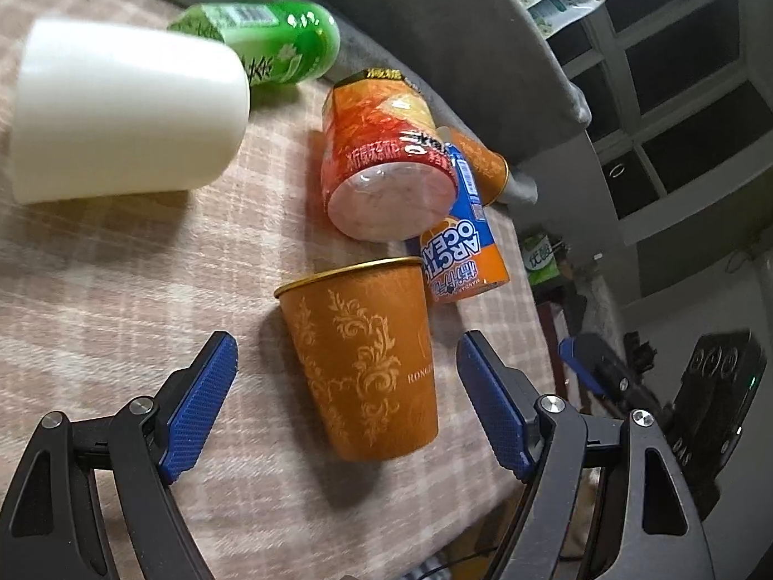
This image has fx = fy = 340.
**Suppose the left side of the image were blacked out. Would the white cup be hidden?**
yes

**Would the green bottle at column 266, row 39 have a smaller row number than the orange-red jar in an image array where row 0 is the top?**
yes

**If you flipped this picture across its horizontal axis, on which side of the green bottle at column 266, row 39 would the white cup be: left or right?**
left

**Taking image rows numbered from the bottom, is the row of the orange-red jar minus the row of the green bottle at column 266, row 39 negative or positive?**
negative

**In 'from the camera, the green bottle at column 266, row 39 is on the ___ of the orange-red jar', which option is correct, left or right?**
left

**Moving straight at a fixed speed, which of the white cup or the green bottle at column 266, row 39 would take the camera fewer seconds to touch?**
the white cup

